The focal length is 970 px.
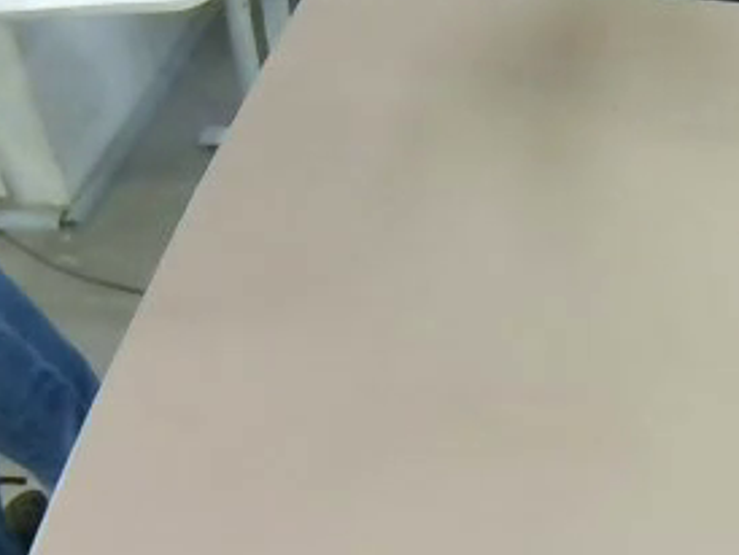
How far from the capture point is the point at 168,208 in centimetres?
245.2

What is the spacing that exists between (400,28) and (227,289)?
400 millimetres

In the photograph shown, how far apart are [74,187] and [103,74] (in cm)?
32.6

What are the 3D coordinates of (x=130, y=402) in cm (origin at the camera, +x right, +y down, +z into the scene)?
(-16.5, 8.2, 65.1)

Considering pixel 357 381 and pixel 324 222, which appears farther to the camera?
pixel 324 222

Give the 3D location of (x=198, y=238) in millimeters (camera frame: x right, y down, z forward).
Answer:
(-137, -32, 770)

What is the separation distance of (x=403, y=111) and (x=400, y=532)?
0.438 m

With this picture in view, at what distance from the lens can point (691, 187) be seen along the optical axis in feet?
2.476

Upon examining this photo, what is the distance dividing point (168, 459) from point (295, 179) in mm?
289

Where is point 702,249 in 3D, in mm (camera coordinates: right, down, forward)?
(248, -24, 701)

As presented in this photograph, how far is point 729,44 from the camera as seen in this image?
0.922 meters

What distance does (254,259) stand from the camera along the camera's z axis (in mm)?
743

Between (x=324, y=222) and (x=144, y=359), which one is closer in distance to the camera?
(x=144, y=359)

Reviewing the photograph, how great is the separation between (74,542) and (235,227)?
294 mm

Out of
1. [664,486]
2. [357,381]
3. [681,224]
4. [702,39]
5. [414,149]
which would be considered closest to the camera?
[664,486]

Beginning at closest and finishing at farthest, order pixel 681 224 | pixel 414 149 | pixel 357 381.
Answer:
pixel 357 381 → pixel 681 224 → pixel 414 149

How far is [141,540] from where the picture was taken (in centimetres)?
56.7

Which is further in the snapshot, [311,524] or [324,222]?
[324,222]

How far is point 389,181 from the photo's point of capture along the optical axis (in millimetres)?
798

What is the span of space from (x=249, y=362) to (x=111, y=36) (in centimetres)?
210.4

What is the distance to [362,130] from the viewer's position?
856 millimetres

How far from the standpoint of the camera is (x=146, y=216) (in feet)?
7.990

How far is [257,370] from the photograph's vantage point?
658 mm
